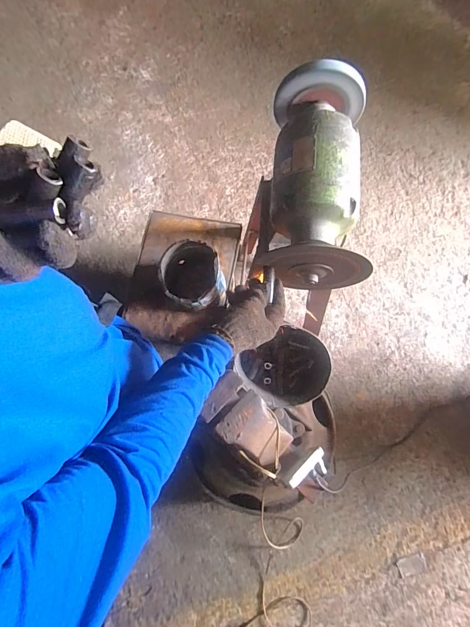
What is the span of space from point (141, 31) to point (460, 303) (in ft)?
7.210

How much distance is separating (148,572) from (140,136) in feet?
6.227

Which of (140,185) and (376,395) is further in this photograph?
(140,185)

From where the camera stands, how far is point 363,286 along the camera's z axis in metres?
1.543

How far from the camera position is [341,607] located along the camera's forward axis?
1.266m

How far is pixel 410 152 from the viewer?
173.9 centimetres

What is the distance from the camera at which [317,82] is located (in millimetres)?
663

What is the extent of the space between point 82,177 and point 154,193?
1441 mm

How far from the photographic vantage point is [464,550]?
4.290 feet

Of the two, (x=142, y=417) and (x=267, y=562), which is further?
(x=267, y=562)

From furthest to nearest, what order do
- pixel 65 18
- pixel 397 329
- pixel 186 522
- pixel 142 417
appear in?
pixel 65 18 → pixel 397 329 → pixel 186 522 → pixel 142 417

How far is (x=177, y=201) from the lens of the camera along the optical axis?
5.394ft

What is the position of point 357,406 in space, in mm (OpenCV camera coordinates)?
(492, 374, 1415)

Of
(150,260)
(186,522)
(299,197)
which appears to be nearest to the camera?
(299,197)

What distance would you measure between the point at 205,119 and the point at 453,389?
5.555ft

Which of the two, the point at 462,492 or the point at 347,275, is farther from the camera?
the point at 462,492

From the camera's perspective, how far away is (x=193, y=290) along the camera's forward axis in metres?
1.184

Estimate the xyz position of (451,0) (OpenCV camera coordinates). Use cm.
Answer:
(125.1, -181.0, 202.8)

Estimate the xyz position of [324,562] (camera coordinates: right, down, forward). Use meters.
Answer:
(0.329, 0.920, 1.297)

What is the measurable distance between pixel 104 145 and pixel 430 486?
207.4 centimetres

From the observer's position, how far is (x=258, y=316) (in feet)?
1.841

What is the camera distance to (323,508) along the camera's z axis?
1.335 metres

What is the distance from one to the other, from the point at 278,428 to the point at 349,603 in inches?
34.88
